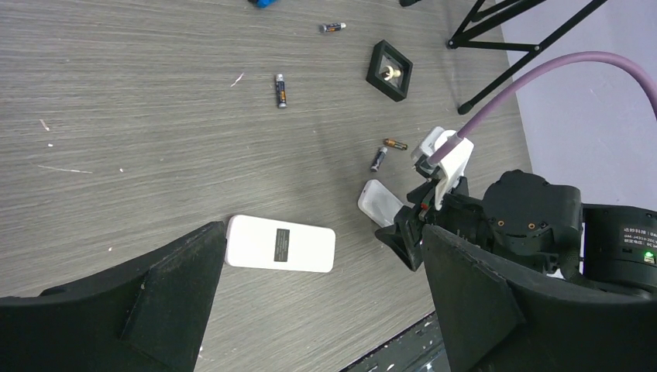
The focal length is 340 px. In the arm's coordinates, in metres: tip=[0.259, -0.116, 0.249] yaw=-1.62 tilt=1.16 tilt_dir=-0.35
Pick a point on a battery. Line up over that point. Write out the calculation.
Battery: pixel (281, 94)
Where the gripper would land: (196, 242)
Offset right in the picture ≈ 0.083 m
Offset up in the picture ≈ 0.179 m
Picture right, in the arm's axes = (cos(yaw), sin(yaw)) = (cos(-1.62), sin(-1.62)) = (-0.049, -0.999)
Picture up, in the arm's axes = (-sin(yaw), cos(yaw)) = (0.999, -0.049)
Move = offset right × picture right + offset up × picture up = 0.083 × (-0.049, -0.999) + 0.179 × (0.999, -0.049) = (0.175, -0.092) m
New position = tip + move = (0.259, -0.116) + (0.175, -0.092) = (0.434, -0.208) m
Length of the move = √(0.175² + (-0.092)²) = 0.198 m
Lined up before the move (within 0.02 m)? 0.198 ≥ 0.02, so no
